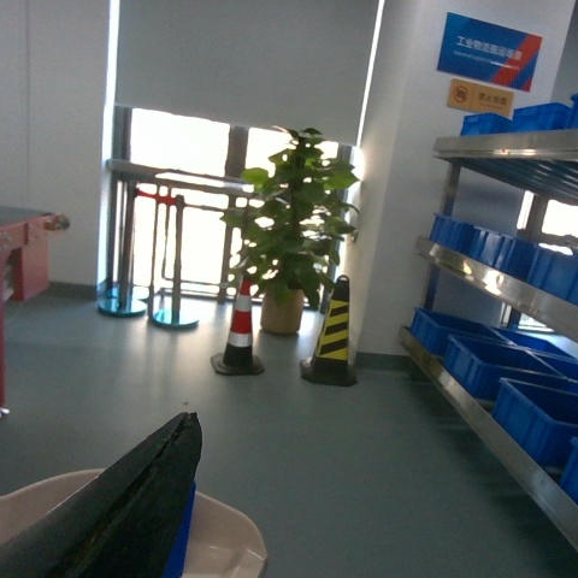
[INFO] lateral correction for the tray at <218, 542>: left
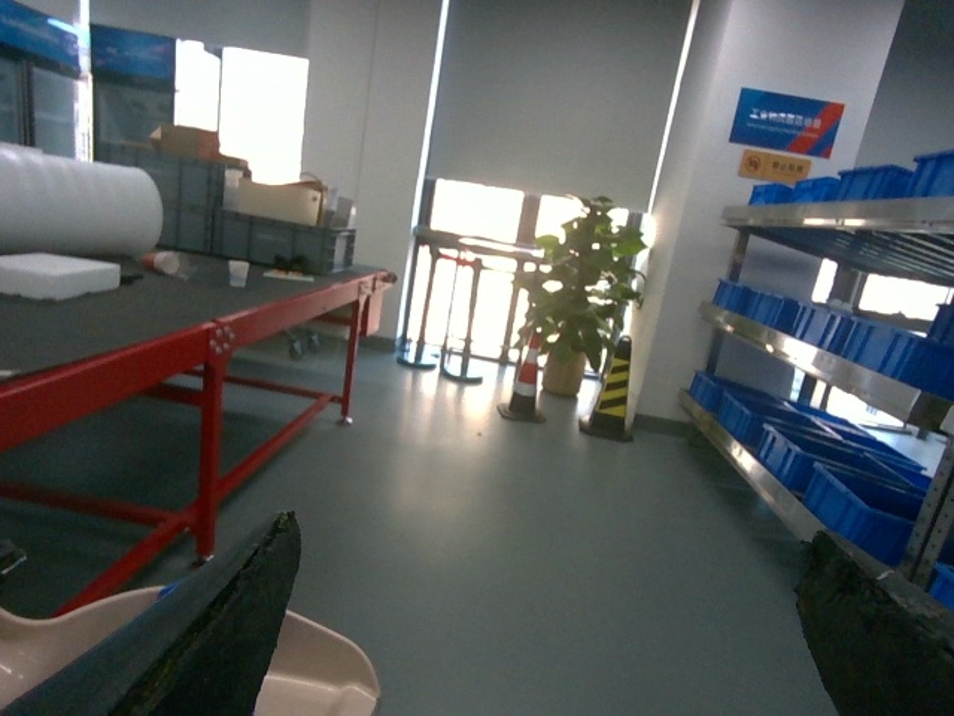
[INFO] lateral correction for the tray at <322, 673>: left
